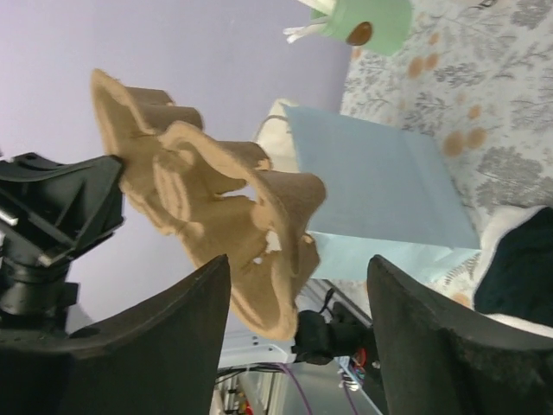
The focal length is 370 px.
Tell me how far into the scene the point at (455, 347) sits, measured from the camera. In meters, please. No need to be exact. Just the number.
Answer:
0.06
How far does the camera sit from the point at (373, 336)? In meters, please. No need to be exact. Just the number.
Answer:
0.68
am i right that the point at (226, 282) is further from camera than the point at (545, 216)
Answer yes or no.
Answer:
No.
